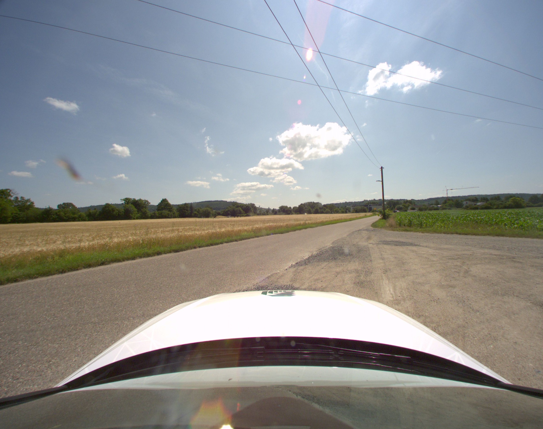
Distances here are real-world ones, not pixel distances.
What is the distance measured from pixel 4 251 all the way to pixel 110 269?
4128 mm

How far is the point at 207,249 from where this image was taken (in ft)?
27.8

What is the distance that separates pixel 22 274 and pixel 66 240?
4.29 metres

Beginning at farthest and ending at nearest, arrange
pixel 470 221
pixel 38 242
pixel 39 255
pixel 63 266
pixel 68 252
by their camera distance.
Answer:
pixel 470 221 > pixel 38 242 > pixel 68 252 > pixel 39 255 > pixel 63 266

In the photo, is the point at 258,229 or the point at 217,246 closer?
the point at 217,246

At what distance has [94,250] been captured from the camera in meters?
7.45

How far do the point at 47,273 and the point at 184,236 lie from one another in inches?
205

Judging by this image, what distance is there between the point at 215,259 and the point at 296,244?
4.16 metres

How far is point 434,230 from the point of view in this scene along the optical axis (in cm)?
1259

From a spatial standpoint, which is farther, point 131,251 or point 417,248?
point 417,248

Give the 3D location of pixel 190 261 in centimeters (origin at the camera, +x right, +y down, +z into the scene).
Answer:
(-263, 147, 628)

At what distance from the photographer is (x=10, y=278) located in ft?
15.0

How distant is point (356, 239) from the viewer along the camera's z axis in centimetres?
1079

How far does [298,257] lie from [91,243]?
294 inches

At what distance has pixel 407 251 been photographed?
745cm

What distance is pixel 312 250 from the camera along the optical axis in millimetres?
8120

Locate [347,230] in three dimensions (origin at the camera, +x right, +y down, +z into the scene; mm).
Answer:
(5602, 1331, 15786)

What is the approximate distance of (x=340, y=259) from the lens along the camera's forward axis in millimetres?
6224

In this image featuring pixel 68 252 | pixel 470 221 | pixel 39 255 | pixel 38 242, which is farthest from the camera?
pixel 470 221

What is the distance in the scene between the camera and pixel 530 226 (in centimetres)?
1060

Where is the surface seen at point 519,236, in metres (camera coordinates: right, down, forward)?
(11.46, 1.06, 9.55)

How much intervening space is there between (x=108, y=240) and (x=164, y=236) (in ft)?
6.88

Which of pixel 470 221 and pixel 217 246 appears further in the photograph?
pixel 470 221
